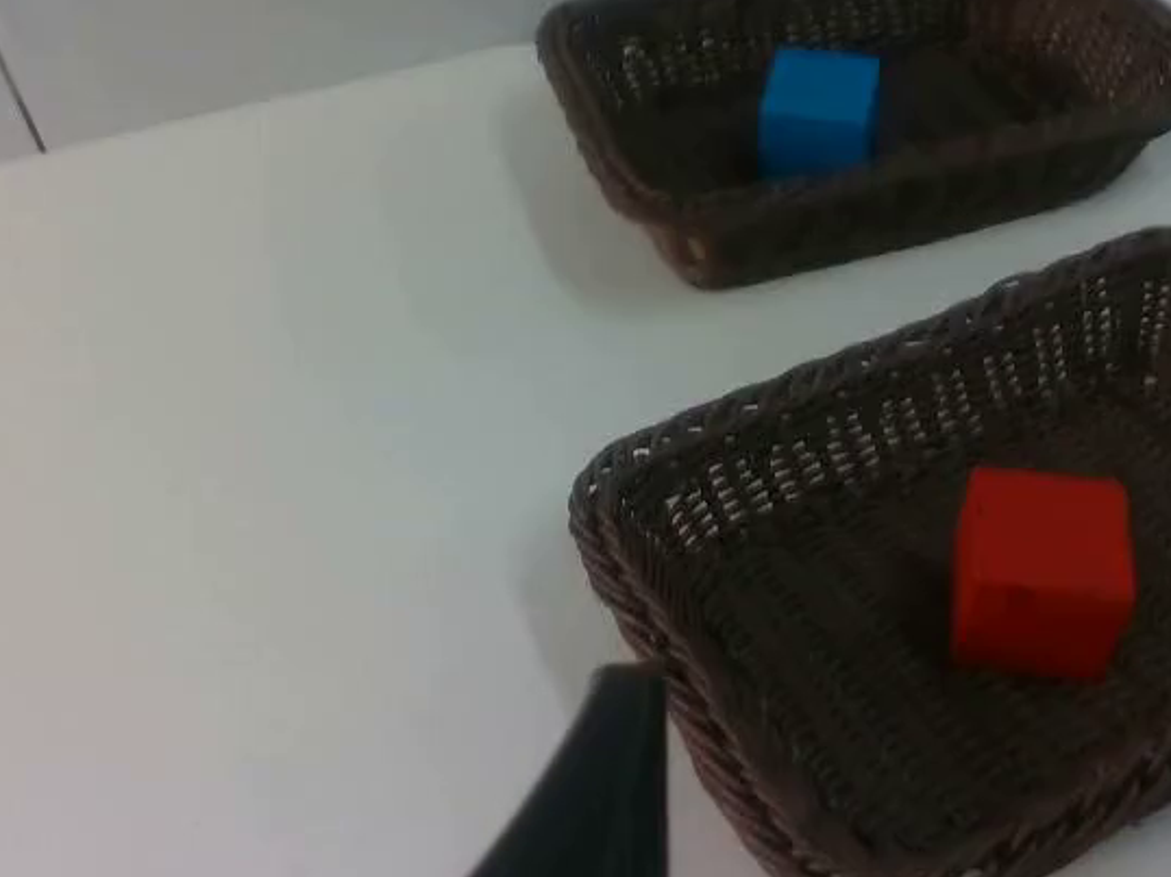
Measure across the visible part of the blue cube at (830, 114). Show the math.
Real size ≈ 5.4 cm
Edge pixels: (758, 114), (878, 114)
Size in pixels = 878 - 758 = 120 px
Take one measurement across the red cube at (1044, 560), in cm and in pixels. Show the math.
Real size ≈ 6.8 cm
Edge pixels: (1038, 675), (1049, 473)
Size in pixels = √((1049 - 1038)² + (675 - 473)²) = 202 px
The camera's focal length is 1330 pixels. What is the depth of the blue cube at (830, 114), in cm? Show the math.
Depth = focal length × real size / size in pixels = 1330 × 5.4 / 120 = 59.9 cm
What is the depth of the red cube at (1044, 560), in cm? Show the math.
Depth = focal length × real size / size in pixels = 1330 × 6.8 / 202 = 44.8 cm
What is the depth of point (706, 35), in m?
0.70
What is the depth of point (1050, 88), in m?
0.69
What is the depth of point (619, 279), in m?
0.63
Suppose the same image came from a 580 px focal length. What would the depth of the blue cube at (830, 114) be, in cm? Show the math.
Depth = focal length × real size / size in pixels = 580 × 5.4 / 120 = 26.1 cm
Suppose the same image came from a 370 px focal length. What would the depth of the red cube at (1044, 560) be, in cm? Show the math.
Depth = focal length × real size / size in pixels = 370 × 6.8 / 202 = 12.5 cm
